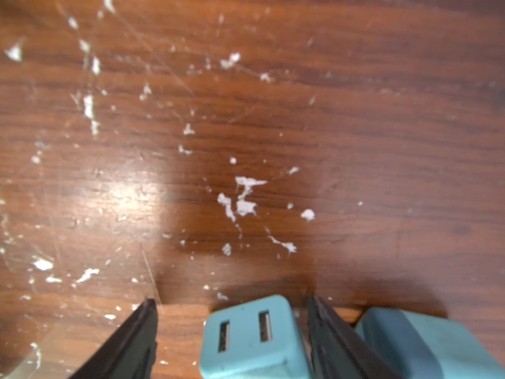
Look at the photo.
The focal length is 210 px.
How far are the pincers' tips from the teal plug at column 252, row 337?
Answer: Around 0.6 in, I'd say.
